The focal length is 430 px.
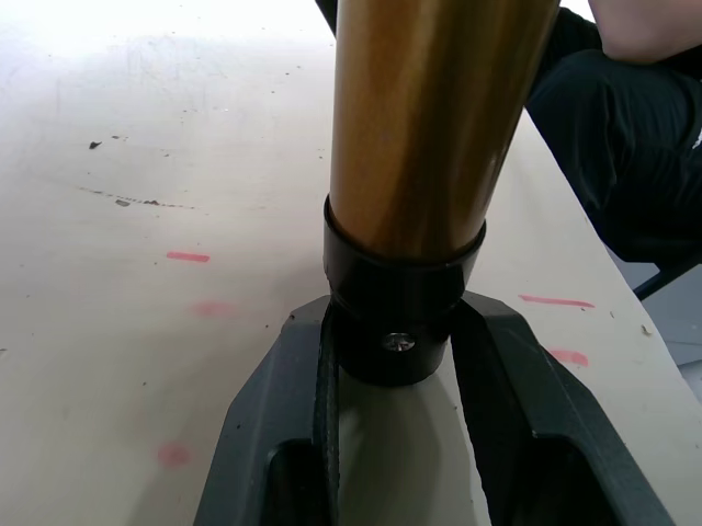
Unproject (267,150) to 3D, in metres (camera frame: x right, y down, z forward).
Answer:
(-0.031, -0.038, 0.157)

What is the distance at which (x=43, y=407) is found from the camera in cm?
8.4

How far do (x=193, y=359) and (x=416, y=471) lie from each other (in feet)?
0.172

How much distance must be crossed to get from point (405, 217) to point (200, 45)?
191 millimetres

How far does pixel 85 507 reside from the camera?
73mm

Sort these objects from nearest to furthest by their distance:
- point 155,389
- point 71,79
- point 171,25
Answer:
point 155,389, point 71,79, point 171,25

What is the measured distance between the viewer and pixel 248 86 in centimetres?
18.9

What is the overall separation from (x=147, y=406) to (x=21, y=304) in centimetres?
4.1

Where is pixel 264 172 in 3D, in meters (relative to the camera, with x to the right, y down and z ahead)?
(-0.030, -0.029, 0.148)

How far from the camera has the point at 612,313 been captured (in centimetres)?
12.8

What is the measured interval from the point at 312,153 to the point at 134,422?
0.351 feet

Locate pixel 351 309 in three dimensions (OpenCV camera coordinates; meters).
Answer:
(0.000, 0.010, 0.080)

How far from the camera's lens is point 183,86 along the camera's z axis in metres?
0.181

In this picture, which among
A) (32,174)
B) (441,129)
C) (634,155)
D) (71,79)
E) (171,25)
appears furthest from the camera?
(634,155)

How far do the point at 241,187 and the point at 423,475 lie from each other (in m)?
0.098

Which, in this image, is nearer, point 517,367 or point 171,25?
point 517,367

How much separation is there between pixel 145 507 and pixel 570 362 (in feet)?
0.330

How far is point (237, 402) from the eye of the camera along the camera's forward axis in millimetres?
64

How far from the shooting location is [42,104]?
0.154m

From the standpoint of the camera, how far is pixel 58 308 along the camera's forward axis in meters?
0.099

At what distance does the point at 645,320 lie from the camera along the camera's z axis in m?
0.128

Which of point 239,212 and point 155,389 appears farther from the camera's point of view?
point 239,212

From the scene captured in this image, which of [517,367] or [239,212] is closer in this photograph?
[517,367]
